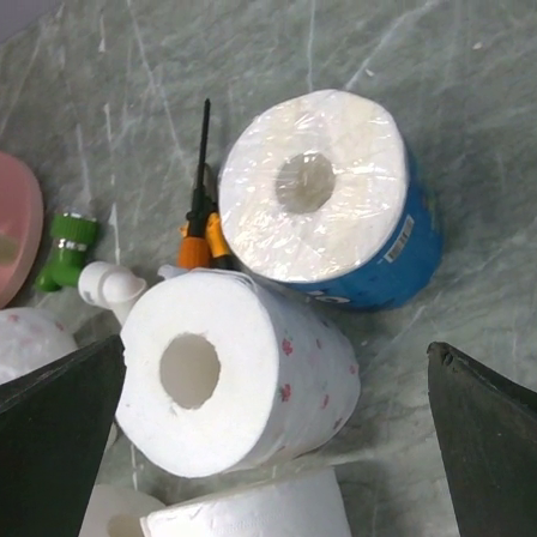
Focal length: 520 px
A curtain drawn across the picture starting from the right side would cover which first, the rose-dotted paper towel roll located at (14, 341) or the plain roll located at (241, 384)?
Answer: the plain roll
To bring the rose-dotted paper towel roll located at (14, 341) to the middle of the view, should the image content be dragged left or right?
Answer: right
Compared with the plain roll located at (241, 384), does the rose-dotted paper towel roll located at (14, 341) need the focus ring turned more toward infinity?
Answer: yes
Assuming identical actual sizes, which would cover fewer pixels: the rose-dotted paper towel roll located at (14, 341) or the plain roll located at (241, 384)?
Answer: the rose-dotted paper towel roll
